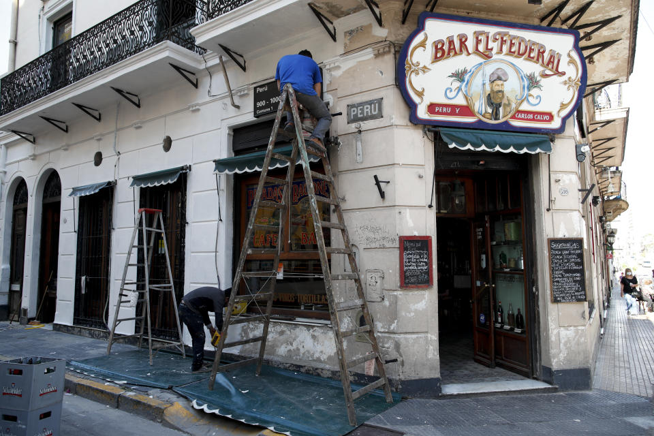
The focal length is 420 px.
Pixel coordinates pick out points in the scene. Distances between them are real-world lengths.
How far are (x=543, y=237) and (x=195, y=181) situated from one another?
5.83m

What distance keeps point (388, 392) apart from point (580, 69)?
5216 mm

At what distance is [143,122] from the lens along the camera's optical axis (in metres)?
8.75

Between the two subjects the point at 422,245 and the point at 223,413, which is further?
the point at 422,245

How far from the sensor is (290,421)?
14.4 ft

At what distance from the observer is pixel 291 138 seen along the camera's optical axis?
224 inches

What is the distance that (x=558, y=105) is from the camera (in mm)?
5938

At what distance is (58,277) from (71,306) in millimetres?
921

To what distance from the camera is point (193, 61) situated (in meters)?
7.68

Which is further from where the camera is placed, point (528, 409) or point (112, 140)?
point (112, 140)

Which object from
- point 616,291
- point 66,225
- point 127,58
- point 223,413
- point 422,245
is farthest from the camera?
point 616,291

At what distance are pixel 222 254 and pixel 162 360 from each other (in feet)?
6.46

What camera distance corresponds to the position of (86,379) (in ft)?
19.5

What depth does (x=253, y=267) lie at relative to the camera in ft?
23.6

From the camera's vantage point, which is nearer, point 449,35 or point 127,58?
point 449,35

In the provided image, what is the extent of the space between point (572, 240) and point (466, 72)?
9.11 feet

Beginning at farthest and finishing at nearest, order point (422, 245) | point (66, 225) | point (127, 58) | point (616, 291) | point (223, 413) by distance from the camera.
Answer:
point (616, 291) > point (66, 225) > point (127, 58) > point (422, 245) > point (223, 413)

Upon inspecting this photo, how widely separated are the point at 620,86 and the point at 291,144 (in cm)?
1180

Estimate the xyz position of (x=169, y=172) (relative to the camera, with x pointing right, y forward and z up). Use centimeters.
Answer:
(-295, 783, 85)

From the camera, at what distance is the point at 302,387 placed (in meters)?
5.44

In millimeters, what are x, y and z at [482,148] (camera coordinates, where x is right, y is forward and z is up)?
(2066, 5551, 927)

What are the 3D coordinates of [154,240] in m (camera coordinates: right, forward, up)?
(-3.46, 8.42, -0.45)

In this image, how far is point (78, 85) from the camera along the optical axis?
8.86m
